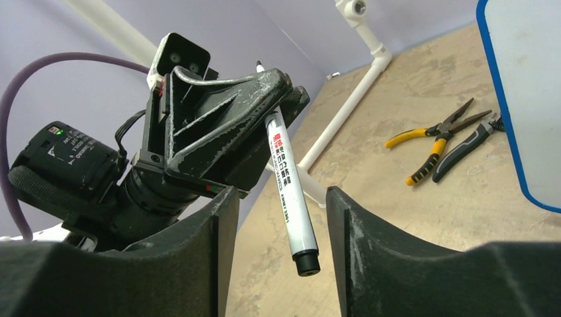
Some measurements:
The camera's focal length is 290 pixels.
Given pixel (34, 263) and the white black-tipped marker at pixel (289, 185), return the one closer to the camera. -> pixel (34, 263)
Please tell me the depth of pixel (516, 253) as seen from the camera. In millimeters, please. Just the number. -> 35
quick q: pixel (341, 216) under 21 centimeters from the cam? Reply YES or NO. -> YES
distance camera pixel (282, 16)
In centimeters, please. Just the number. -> 83.4
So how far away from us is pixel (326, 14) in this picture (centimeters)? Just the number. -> 74.9
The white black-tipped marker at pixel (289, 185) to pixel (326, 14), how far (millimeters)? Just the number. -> 749
